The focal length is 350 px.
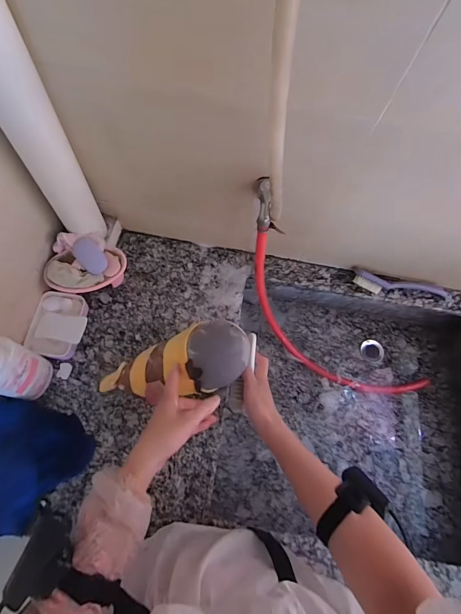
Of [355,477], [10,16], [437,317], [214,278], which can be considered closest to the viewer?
[10,16]

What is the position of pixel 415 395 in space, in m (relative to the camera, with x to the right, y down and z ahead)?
(0.451, 0.211, 0.899)

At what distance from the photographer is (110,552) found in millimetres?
399

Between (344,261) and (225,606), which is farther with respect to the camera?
(344,261)

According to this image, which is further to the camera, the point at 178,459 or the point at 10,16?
the point at 178,459

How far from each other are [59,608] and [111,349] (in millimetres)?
419

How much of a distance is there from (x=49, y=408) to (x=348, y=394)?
66.1 centimetres

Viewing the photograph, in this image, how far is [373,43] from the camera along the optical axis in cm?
36.9

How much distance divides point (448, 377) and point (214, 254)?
684mm

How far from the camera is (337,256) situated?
819 millimetres

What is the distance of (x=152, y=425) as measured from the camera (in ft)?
1.544

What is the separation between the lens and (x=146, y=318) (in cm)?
74.1

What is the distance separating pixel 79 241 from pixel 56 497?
45.4cm

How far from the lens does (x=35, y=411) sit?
0.622 meters

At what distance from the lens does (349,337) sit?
942 mm

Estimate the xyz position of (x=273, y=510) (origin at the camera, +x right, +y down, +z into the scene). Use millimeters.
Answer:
(88, 422, 782)

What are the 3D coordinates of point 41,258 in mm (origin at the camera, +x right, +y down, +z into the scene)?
(-372, -98, 676)

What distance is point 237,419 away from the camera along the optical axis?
2.724 feet

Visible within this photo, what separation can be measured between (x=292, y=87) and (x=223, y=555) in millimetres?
607

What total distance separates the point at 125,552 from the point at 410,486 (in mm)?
682

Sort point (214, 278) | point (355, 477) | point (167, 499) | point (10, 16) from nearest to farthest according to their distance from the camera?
point (10, 16)
point (355, 477)
point (167, 499)
point (214, 278)

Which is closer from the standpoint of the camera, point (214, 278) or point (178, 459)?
point (178, 459)

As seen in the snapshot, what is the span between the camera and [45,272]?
2.224 feet
